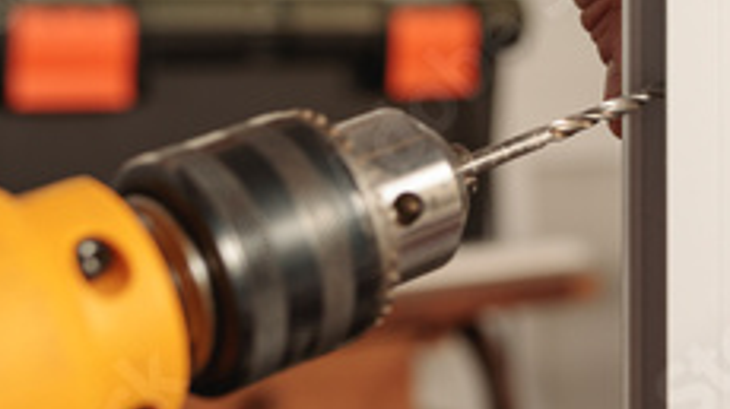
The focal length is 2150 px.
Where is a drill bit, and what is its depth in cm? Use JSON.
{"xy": [550, 134], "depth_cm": 41.2}
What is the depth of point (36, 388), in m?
0.352
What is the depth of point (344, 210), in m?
0.370
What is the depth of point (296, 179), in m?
0.369
